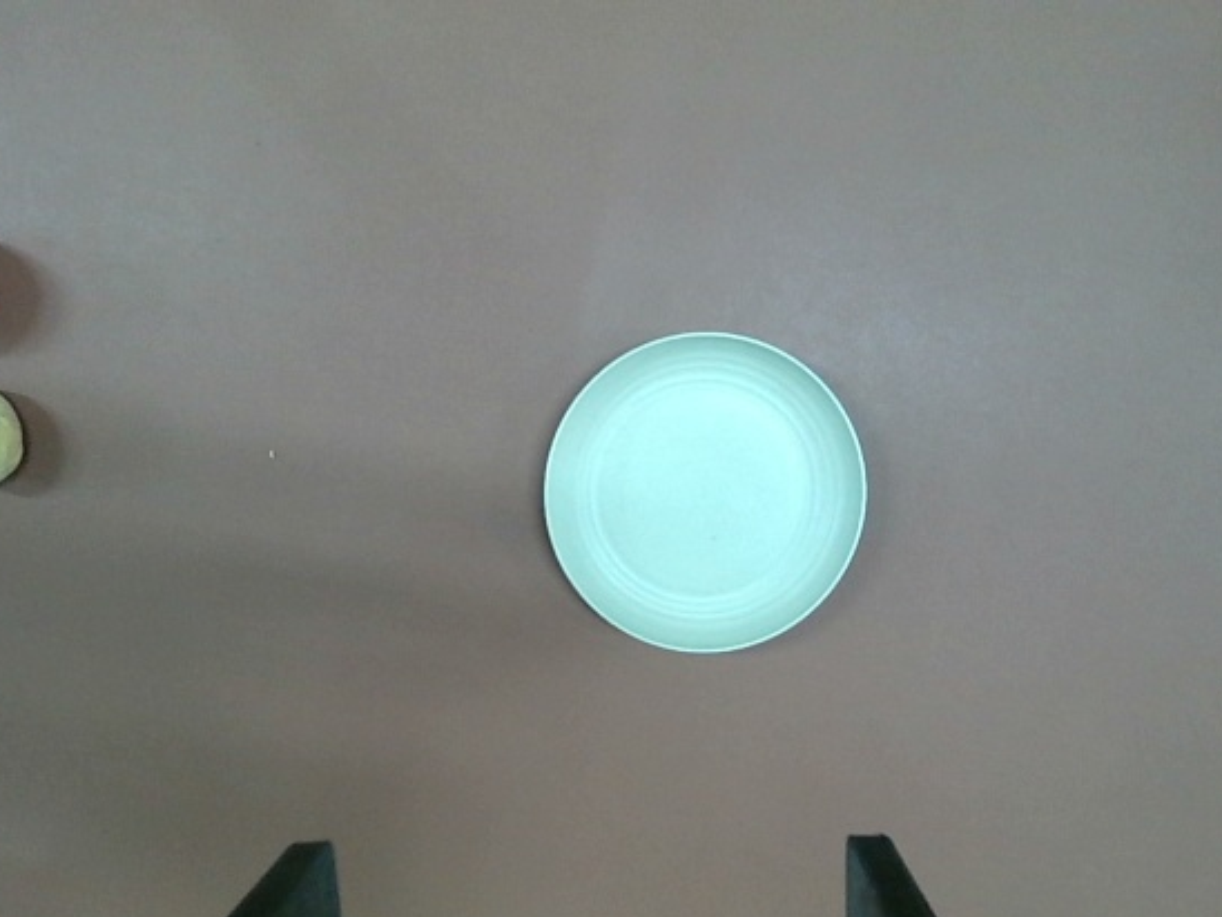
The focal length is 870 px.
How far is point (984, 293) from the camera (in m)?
0.59
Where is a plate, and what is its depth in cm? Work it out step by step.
Location: (705, 478)
Endpoints: (545, 493), (864, 493)
Apparent span = 864 − 545 = 319 px
Actual span ≈ 22.3 cm
Depth = focal length × actual span / apparent span = 870 × 22.3 / 319 = 60.8 cm
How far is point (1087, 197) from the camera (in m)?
0.58
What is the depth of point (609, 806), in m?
0.66
